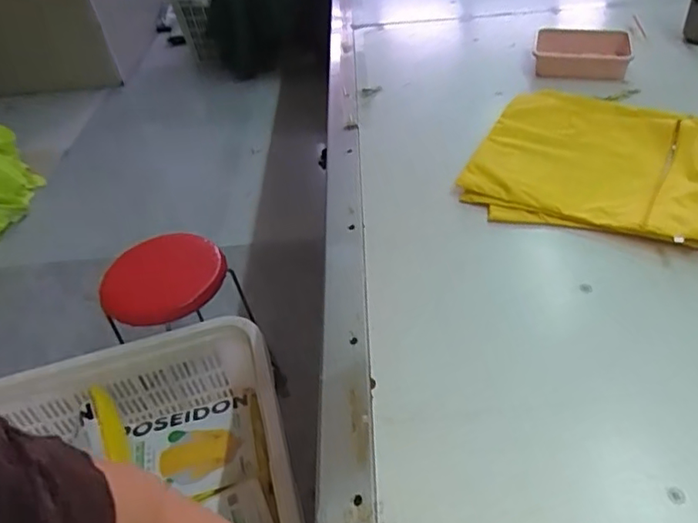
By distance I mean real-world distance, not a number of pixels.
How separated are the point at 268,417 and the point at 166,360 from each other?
24.3 cm

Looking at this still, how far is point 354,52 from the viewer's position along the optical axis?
1.176 m

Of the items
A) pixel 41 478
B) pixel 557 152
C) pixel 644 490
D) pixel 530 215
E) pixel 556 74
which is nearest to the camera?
pixel 41 478

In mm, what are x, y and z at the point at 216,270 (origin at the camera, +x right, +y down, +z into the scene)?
(-277, 19, 1246)

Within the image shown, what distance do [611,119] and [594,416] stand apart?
0.530 metres

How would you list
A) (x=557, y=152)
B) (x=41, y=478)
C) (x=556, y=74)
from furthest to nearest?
(x=556, y=74) → (x=557, y=152) → (x=41, y=478)

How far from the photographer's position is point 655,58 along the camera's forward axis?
1021 mm

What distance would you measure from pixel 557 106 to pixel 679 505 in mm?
631

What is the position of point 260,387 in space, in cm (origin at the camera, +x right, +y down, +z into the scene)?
(-18.2, 26.3, 121.5)

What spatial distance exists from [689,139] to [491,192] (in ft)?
1.000

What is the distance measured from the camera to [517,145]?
821mm

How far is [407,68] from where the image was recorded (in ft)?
3.560

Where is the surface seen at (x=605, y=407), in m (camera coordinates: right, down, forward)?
(0.243, 0.139, 0.519)

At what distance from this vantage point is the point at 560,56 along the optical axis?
0.996m

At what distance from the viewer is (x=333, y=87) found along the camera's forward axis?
1.055 m

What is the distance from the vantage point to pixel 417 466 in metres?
0.503

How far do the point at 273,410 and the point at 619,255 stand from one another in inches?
31.67

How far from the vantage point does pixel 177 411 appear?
1288 mm

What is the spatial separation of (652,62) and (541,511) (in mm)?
894

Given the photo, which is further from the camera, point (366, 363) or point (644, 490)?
point (366, 363)

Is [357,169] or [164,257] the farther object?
[164,257]

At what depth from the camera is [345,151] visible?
2.959ft

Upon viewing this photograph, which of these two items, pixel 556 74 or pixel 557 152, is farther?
pixel 556 74
